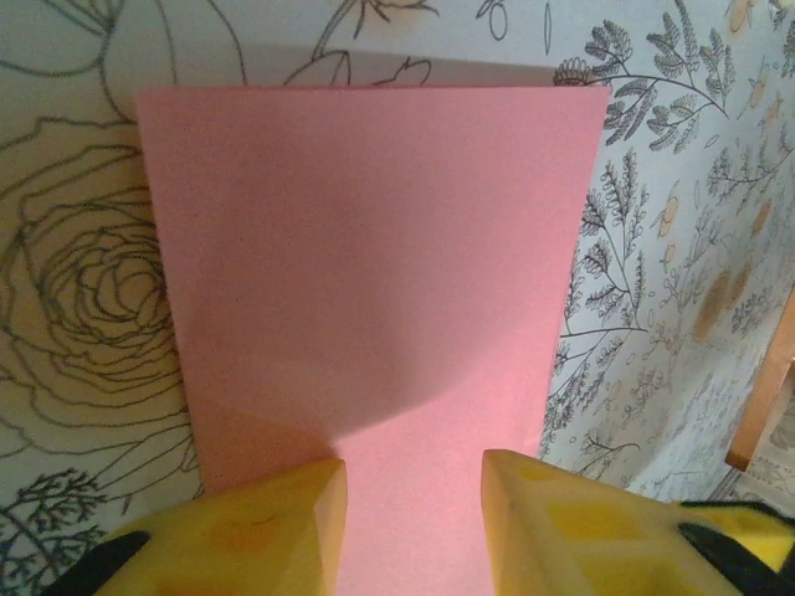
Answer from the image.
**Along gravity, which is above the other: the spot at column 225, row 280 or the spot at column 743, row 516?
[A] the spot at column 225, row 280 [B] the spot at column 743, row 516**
B

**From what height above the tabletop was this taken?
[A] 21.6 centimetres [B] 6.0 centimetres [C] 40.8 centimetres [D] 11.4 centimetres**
B

